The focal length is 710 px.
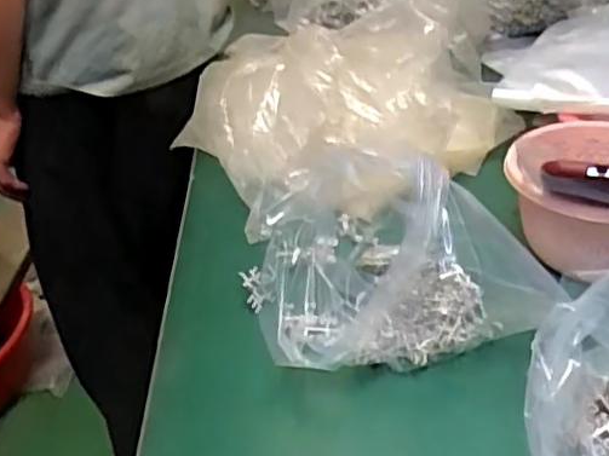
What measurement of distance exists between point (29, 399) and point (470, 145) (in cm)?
114.3

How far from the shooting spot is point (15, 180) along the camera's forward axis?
91.5 centimetres

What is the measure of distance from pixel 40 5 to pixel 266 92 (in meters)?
0.290

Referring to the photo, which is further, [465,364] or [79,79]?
[79,79]

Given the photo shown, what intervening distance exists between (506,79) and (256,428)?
0.431 metres

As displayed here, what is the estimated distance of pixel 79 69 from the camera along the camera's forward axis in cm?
83.4

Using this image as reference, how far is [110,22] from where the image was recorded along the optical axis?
0.809m

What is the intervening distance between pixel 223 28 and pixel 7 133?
0.304m

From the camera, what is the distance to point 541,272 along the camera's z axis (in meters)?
0.529

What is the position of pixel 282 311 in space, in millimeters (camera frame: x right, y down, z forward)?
(-16, 64, 546)

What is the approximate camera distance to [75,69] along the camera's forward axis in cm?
83.3

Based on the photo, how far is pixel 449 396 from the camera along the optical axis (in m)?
0.477

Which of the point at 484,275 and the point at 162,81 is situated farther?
the point at 162,81

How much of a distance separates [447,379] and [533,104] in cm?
28.9

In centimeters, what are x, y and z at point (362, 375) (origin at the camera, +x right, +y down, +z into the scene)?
(4.1, 10.3, 49.8)

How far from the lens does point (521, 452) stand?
0.422 metres

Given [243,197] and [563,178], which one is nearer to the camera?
[563,178]

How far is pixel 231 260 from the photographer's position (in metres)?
0.634

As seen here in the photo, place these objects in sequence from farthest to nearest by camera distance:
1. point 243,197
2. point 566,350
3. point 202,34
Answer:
point 202,34 > point 243,197 > point 566,350

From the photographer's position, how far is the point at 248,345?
53.3 cm

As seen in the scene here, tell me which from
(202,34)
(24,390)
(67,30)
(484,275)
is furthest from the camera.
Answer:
(24,390)

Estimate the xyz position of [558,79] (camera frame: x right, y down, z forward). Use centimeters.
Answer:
(23.2, -13.6, 63.2)

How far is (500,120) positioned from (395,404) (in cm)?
38.9
